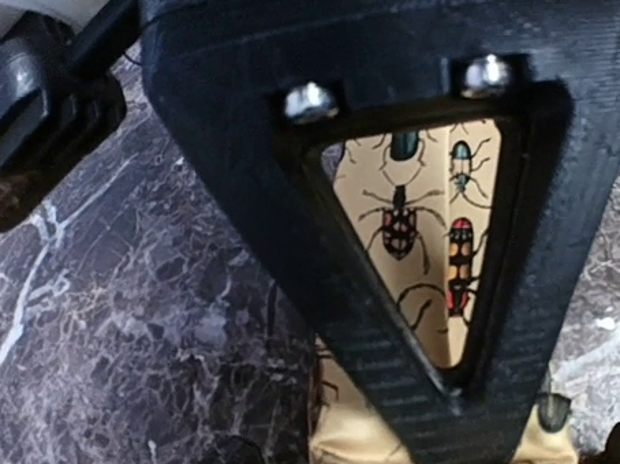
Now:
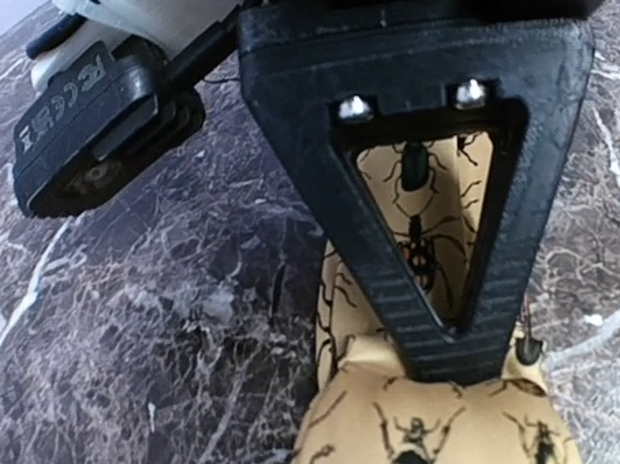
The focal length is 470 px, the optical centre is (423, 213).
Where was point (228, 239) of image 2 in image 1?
[215, 256]
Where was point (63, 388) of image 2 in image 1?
[60, 427]
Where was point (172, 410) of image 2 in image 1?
[174, 446]
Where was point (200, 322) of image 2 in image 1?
[193, 350]
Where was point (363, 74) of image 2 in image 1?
moved
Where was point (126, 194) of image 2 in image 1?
[104, 210]
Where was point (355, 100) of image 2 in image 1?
moved
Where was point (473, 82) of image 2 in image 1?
moved
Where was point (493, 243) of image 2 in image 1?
moved
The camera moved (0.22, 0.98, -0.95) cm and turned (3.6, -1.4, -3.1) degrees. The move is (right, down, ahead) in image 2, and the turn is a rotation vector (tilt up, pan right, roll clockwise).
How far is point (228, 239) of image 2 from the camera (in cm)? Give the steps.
Match in image 1: (215, 256)
Lens distortion: too large to triangulate
Estimated depth ≈ 14.7 cm
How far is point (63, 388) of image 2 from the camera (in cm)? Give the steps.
Match in image 1: (60, 427)
Lens distortion: too large to triangulate
Estimated depth ≈ 10.6 cm
